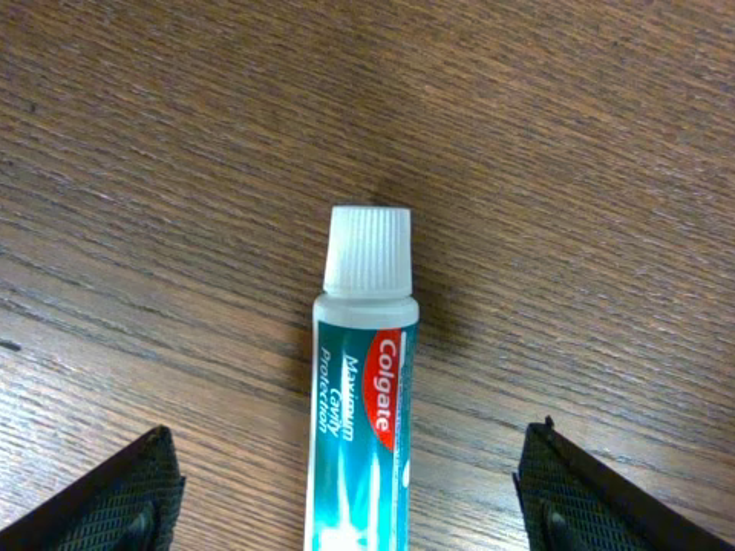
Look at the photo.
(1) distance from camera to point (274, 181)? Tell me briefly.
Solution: It's 11.7 centimeters away.
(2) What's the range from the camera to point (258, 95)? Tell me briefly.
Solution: Close to 11.5 centimeters.
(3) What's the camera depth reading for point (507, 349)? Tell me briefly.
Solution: Point (507, 349) sits about 12.1 centimeters away.
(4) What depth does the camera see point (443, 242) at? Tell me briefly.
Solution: Roughly 11.8 centimeters from the viewpoint.
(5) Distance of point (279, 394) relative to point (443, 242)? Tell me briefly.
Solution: Around 5.4 centimeters.
